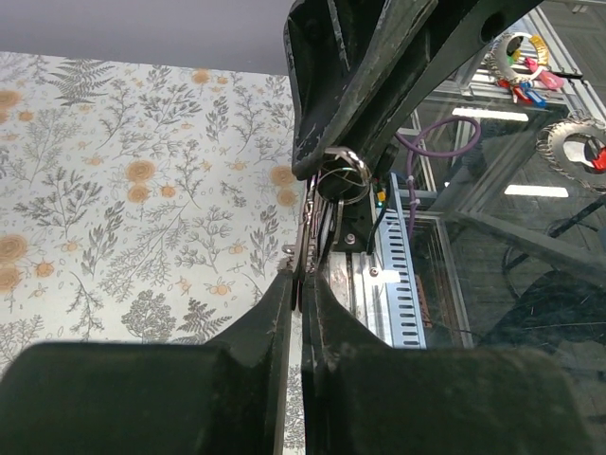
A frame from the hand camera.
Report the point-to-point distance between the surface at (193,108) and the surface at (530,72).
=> About 26.4 inches apart.
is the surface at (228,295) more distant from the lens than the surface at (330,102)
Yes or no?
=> Yes
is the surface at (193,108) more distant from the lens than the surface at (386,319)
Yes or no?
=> Yes
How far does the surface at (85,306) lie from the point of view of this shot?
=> Around 16.2 inches.
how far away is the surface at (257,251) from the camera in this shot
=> 18.6 inches or so.
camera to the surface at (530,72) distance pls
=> 29.3 inches from the camera.
